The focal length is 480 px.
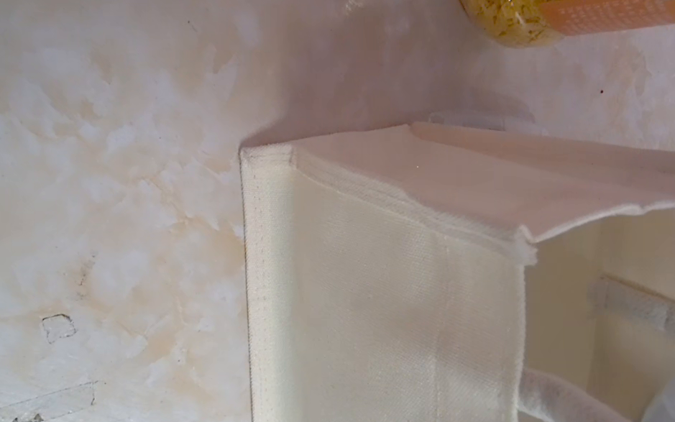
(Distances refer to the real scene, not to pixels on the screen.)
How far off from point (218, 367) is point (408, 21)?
214mm

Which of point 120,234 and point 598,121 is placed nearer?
point 120,234

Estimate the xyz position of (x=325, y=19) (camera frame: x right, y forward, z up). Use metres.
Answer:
(-0.010, 0.263, 0.092)

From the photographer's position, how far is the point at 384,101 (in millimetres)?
299

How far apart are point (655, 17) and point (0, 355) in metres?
0.348

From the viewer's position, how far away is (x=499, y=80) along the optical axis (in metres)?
0.370

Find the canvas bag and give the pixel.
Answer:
[371, 327]

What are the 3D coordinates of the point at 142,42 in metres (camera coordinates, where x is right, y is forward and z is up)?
(-0.084, 0.199, 0.066)

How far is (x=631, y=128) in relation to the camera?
521mm

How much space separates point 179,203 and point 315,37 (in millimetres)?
108

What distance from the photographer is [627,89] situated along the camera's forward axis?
50.2 cm

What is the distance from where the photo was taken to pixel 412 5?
0.996ft

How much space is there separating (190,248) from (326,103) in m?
0.105

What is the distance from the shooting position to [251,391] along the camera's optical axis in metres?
0.261

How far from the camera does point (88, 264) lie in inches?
7.59

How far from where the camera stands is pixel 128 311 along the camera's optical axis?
208mm

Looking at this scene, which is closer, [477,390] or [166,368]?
[477,390]

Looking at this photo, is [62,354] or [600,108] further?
[600,108]
